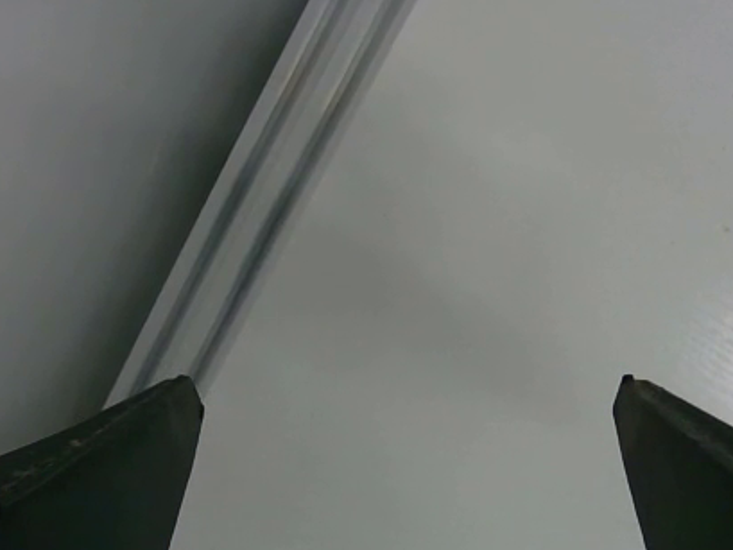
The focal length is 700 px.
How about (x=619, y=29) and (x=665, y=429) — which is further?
(x=619, y=29)

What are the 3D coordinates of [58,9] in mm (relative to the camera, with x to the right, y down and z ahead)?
(-126, -109, 305)

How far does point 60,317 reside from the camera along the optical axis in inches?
16.31

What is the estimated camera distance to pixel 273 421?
33.0 cm

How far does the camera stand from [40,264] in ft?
1.25

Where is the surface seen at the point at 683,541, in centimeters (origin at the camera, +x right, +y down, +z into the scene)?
(4.9, 4.1, 10.2)

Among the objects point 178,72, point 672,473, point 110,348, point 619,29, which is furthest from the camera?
point 110,348

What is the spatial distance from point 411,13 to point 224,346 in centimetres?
17.4

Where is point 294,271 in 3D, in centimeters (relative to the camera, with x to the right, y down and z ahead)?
(-3.2, -0.1, 32.5)

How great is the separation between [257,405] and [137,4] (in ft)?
0.63

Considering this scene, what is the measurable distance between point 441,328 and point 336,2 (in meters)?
0.16

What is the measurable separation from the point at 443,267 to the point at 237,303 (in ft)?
0.35

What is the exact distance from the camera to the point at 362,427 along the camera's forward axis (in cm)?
31.5

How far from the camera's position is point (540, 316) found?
0.29 meters

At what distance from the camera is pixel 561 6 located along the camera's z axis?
0.934ft

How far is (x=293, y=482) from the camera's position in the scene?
0.33 m

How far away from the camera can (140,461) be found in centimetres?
12.2

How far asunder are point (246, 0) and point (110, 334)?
0.681 feet

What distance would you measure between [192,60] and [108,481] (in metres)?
0.31

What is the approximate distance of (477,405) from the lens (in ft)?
0.98

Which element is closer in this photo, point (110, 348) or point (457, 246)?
point (457, 246)

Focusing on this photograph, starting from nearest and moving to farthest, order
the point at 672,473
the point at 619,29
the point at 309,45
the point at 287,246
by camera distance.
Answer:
the point at 672,473 → the point at 619,29 → the point at 287,246 → the point at 309,45

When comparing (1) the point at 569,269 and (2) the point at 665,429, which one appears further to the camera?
(1) the point at 569,269
